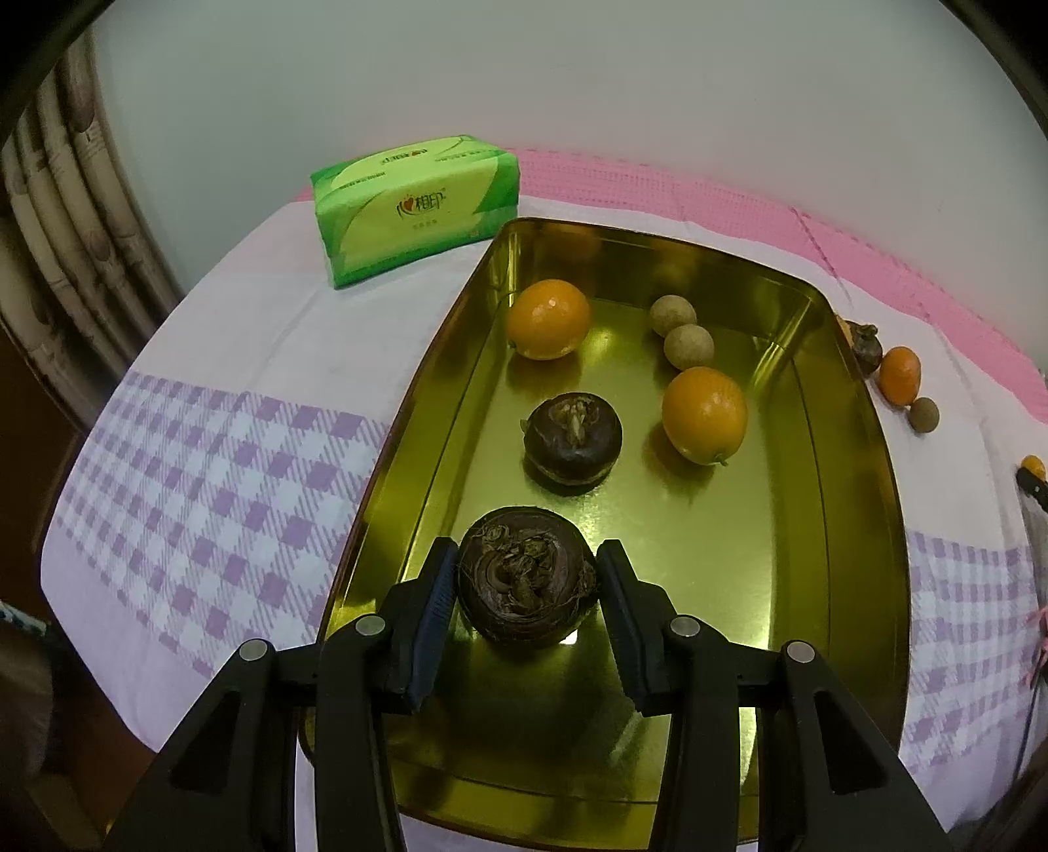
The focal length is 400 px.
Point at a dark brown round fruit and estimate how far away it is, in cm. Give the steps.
Position in the image: (526, 577)
Edges: (458, 578), (597, 578)
Span in the image = 597 - 458 = 139 px
Real span ≈ 3.7 cm
Distance from the camera = focal length * real span / span in the image = 400 * 3.7 / 139 = 10.6 cm
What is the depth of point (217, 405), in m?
0.179
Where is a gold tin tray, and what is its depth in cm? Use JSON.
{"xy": [420, 419], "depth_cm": 12.9}
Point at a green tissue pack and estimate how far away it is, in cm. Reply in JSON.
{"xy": [416, 206], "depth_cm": 20.8}
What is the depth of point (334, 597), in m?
0.087
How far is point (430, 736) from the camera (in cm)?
10.6
